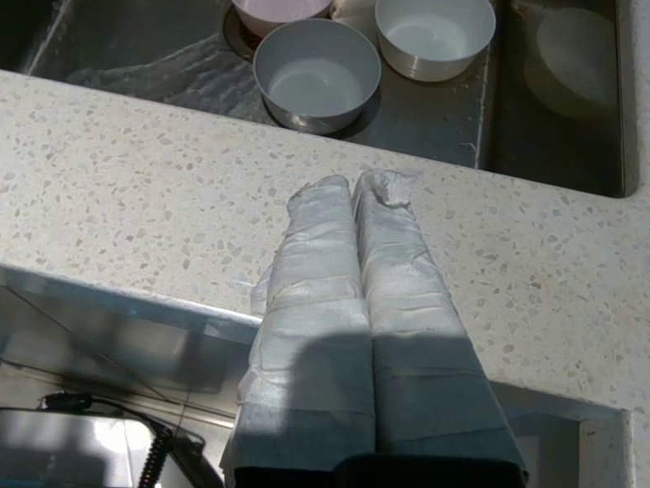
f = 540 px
Q: Which one is closer to the lens, the spot at pixel [232, 100] or the counter at [16, 170], in this image?
(A) the counter at [16, 170]
(B) the spot at pixel [232, 100]
A: A
Q: Could you work out the distance between the counter at [16, 170] and the spot at pixel [1, 222]?
(A) 45 mm
(B) 27 mm
A: B
Q: How much distance separates the camera from the spot at pixel [109, 481]?
(A) 736 mm
(B) 4599 mm
(C) 2496 mm
(D) 1355 mm
A: A
Q: Which is closer to the camera if you compare the spot at pixel [1, 222] and the spot at pixel [281, 82]?
(A) the spot at pixel [281, 82]
(B) the spot at pixel [1, 222]
A: B
